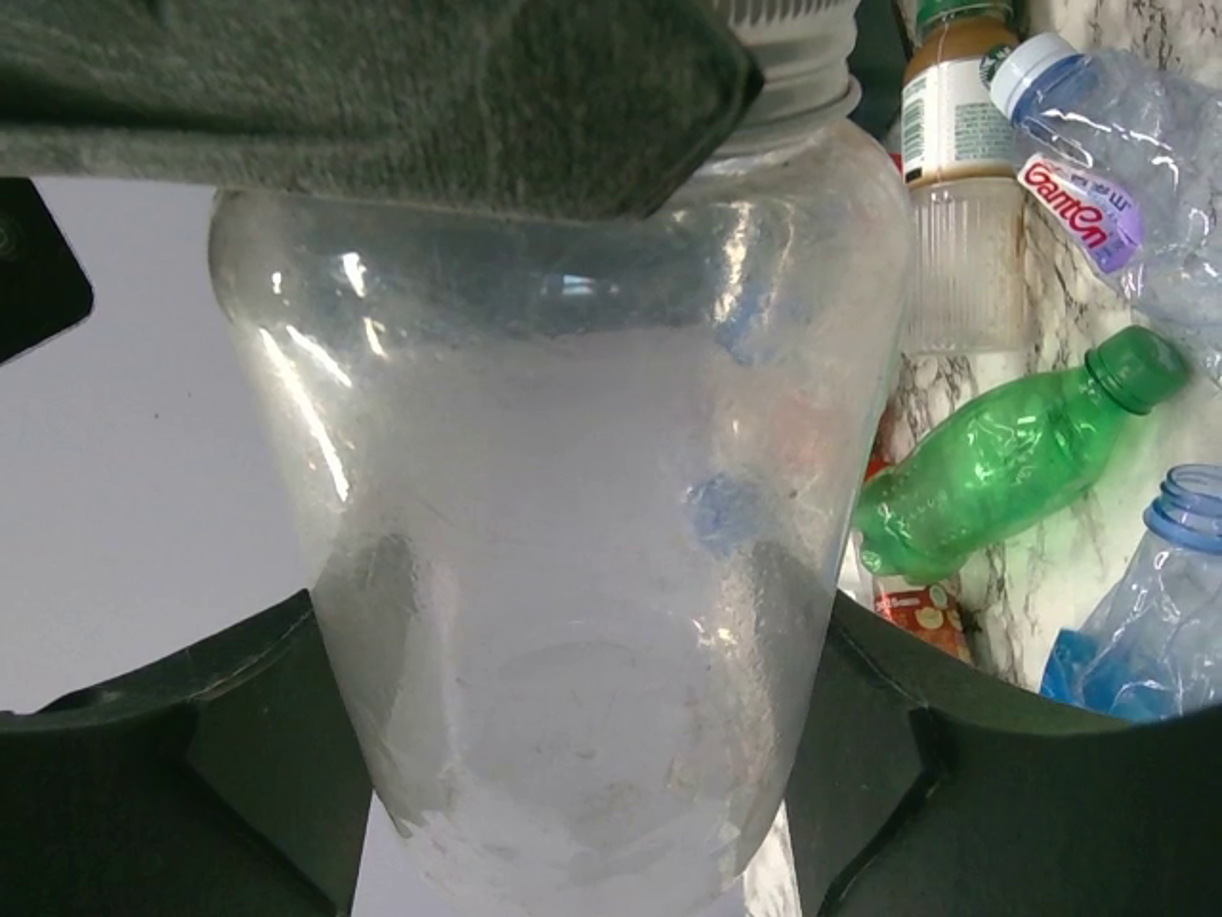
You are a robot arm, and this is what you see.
I'm curious how long the green bottle at 1028,444 is.
A. 30.4cm B. 15.6cm C. 59.1cm D. 8.0cm
=> B. 15.6cm
Estimate the camera's range to the green bottle at 1028,444.
A. 30.1cm B. 16.7cm C. 9.3cm D. 54.2cm
=> A. 30.1cm
To pick up the green bottle at 1028,444, how wide is it across?
A. 2.7cm B. 5.8cm C. 3.9cm D. 8.4cm
=> B. 5.8cm
